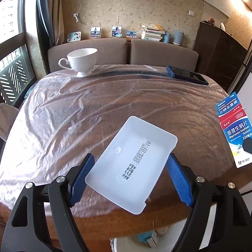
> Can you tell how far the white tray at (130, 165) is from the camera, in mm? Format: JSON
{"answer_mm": 93}
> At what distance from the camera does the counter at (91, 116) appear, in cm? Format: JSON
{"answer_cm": 21}
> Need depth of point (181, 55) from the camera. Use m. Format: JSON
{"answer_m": 1.19}
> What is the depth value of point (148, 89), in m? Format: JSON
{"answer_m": 0.28}
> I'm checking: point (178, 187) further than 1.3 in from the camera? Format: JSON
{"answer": true}
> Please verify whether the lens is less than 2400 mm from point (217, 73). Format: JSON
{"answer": true}
